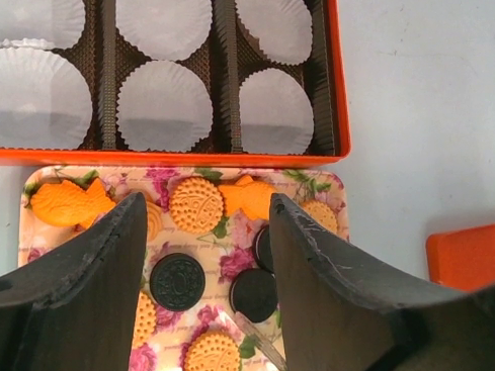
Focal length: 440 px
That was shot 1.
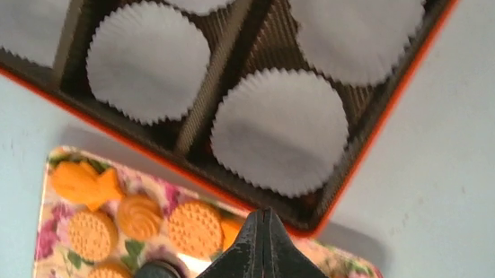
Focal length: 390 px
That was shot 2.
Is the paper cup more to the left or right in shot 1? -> left
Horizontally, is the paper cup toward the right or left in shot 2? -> left
